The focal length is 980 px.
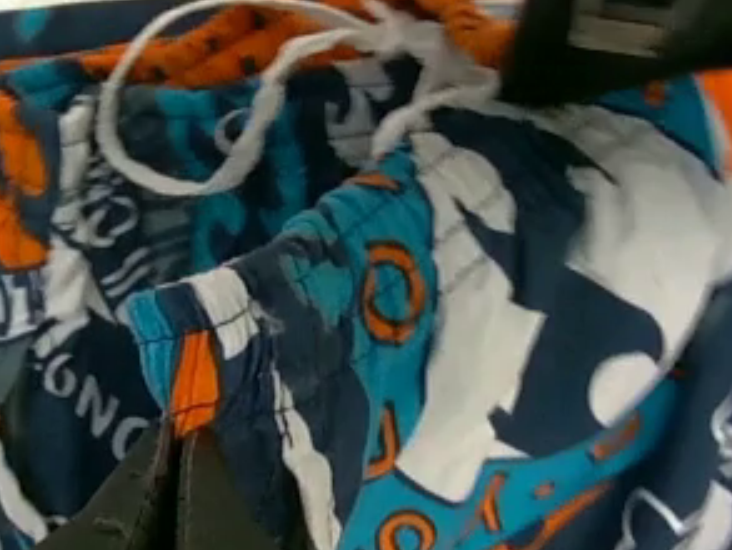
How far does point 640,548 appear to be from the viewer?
0.254 metres

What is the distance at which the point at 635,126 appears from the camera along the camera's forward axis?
23.0cm

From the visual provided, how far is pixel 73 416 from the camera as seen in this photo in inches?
7.94

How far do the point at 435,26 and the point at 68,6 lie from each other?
9.5 centimetres

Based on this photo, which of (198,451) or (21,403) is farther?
(21,403)

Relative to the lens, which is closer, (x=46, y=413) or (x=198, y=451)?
(x=198, y=451)

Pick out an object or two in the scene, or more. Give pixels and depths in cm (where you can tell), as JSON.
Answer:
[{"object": "shorts", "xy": [395, 331]}, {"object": "white drawstring", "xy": [221, 68], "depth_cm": 23.7}]

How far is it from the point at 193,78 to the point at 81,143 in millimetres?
34

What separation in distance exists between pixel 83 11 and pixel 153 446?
0.155m

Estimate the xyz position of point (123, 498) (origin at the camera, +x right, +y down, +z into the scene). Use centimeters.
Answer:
(-2.8, 2.6, 10.9)

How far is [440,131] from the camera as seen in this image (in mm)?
214

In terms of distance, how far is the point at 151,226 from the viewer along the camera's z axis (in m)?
0.215

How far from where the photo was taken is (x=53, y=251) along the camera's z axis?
8.18 inches

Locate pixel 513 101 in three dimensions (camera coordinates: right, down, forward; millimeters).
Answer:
(30, -38, 222)

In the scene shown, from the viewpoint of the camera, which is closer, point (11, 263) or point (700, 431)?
point (11, 263)

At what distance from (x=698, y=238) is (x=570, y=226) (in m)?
0.035

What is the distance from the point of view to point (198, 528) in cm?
10.0

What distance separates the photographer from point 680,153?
23.3 cm
